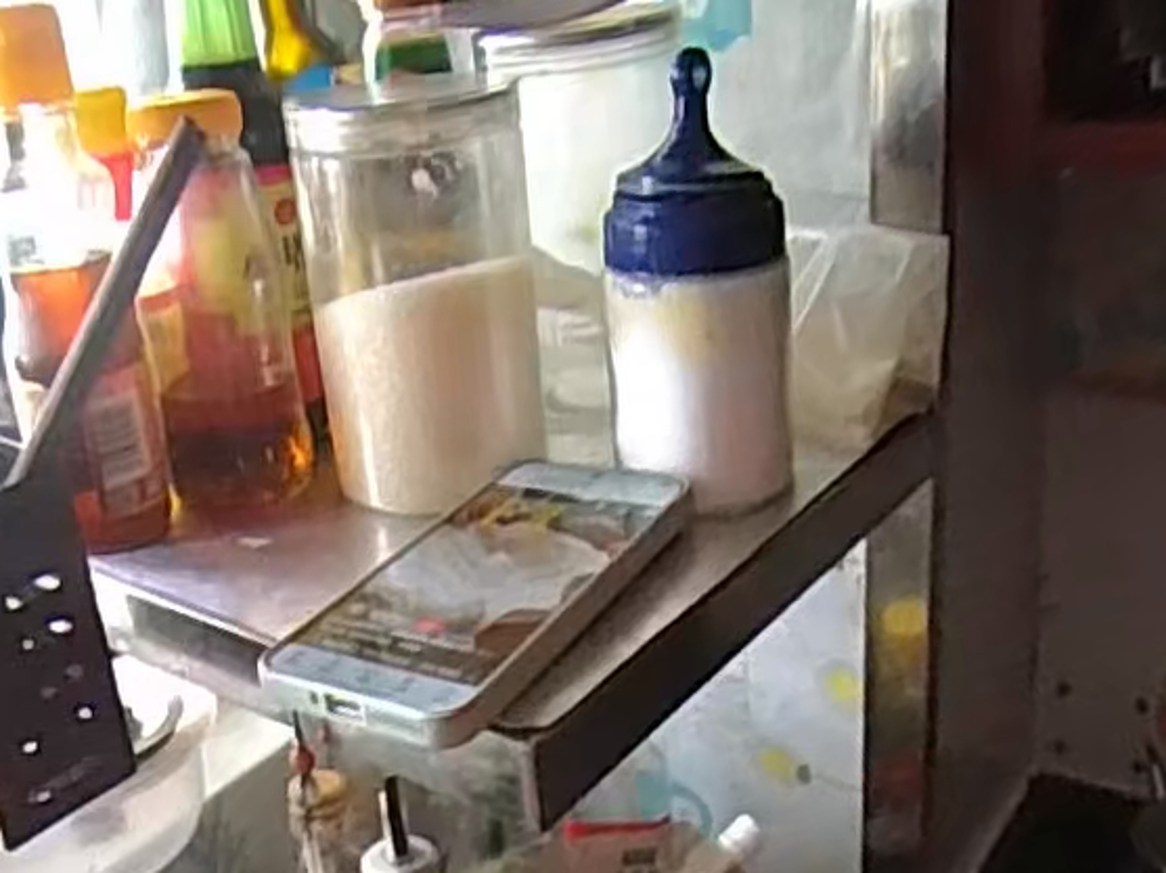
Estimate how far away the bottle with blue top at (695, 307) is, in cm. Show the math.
Edges: (692, 48), (698, 513)
Real span across the line of sight ~ 16.1 cm
Apparent span = sqrt((698 - 692)**2 + (513 - 48)**2) = 465 px
Focal length ~ 1310 px
Depth = focal length * real span / apparent span = 1310 * 16.1 / 465 = 45.4 cm
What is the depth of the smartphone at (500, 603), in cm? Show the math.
Edges: (337, 722), (660, 474)
Real span across the line of sight ~ 12.8 cm
Apparent span = sqrt((660 - 337)**2 + (722 - 474)**2) = 407 px
Depth = focal length * real span / apparent span = 1310 * 12.8 / 407 = 41.2 cm
